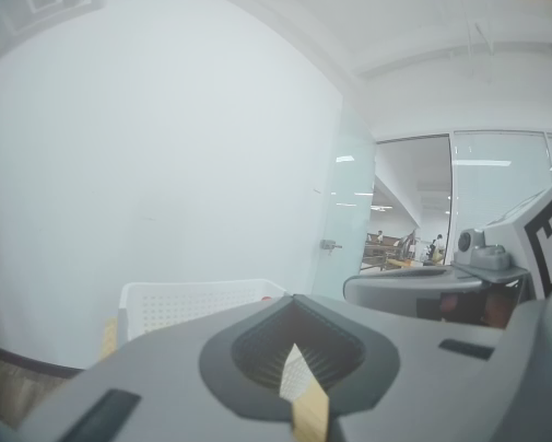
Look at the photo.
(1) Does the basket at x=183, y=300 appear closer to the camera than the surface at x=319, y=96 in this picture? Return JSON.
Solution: {"answer": true}
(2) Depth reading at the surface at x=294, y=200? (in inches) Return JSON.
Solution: {"answer_in": 44.8}
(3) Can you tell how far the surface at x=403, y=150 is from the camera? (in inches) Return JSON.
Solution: {"answer_in": 88.8}
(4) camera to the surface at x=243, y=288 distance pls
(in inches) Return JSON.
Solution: {"answer_in": 16.8}
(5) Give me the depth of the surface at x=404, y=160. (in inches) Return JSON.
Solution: {"answer_in": 101.8}
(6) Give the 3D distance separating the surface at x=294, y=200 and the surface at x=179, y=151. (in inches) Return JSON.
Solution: {"answer_in": 29.8}
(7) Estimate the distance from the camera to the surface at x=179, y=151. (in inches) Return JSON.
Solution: {"answer_in": 26.8}
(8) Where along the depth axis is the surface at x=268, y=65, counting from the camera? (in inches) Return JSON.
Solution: {"answer_in": 33.2}
